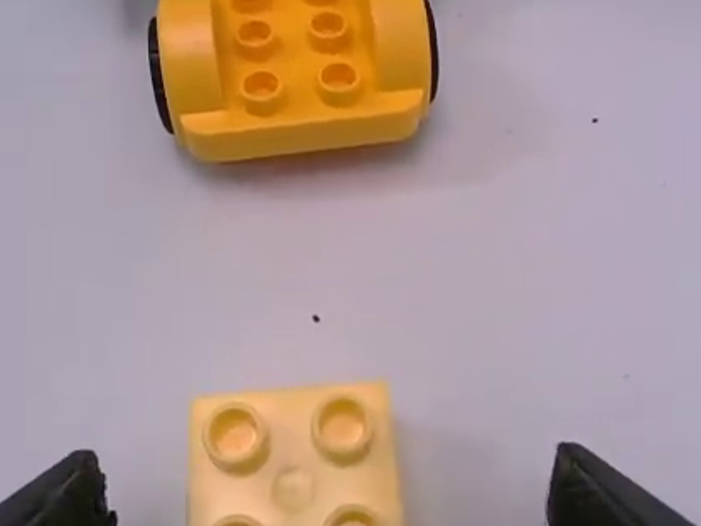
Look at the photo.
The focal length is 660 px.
Give me the depth of the loose four-stud brick at (299, 506).
A: 51 mm
B: 96 mm
B
camera distance: the point at (255, 327) less than the point at (344, 452)?
A: Yes
B: No
B
In the actual world, the point at (255, 327) is how far from the loose four-stud brick at (299, 506)?
A: 185 mm
B: 91 mm
C: 45 mm
C
